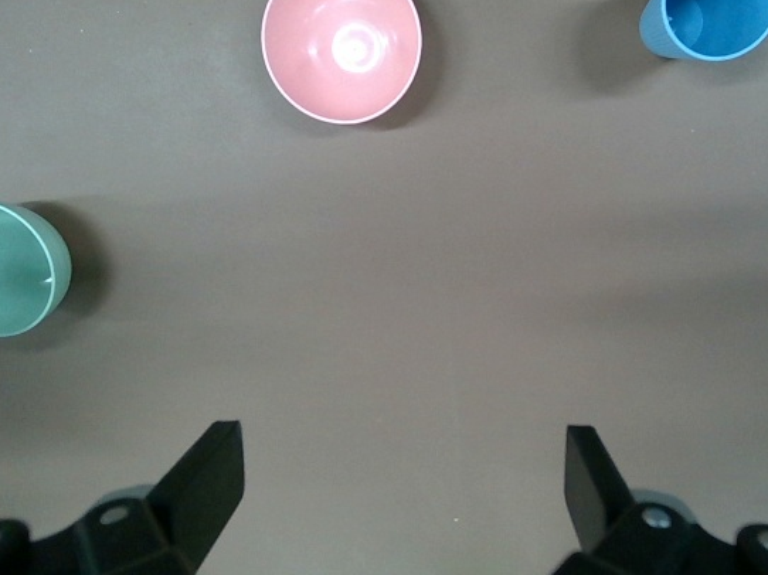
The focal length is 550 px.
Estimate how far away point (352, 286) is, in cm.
55.1
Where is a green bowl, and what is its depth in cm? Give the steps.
Location: (17, 271)
Endpoints: (30, 210), (30, 329)
Span in pixels = 329 - 210 = 119 px
Physical span ≈ 11.8 cm
Distance = focal length × physical span / span in pixels = 550 × 11.8 / 119 = 54.5 cm
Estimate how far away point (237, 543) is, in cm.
62.6
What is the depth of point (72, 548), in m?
0.098
